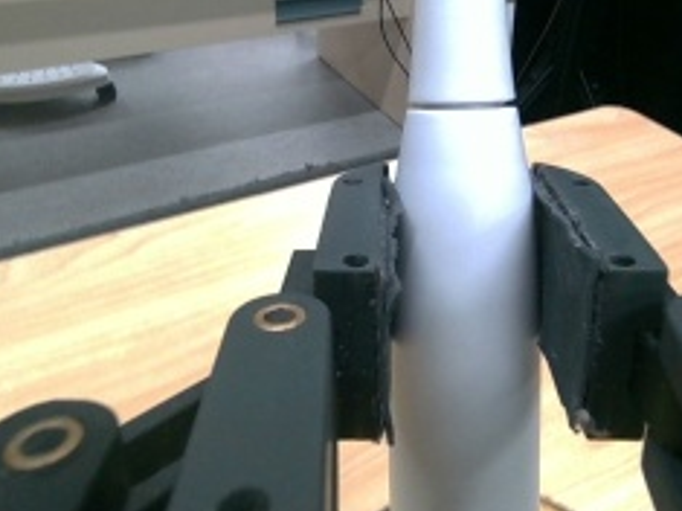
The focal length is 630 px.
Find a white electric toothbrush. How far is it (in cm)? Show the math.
Position in the image: (465, 361)
Edge pixels: (399, 182), (529, 182)
Apparent span = 529 - 399 = 130 px
Physical span ≈ 2.0 cm
Depth = focal length × physical span / apparent span = 630 × 2.0 / 130 = 9.7 cm
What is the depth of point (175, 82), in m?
1.769
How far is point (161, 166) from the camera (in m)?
1.417
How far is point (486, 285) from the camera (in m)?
0.089
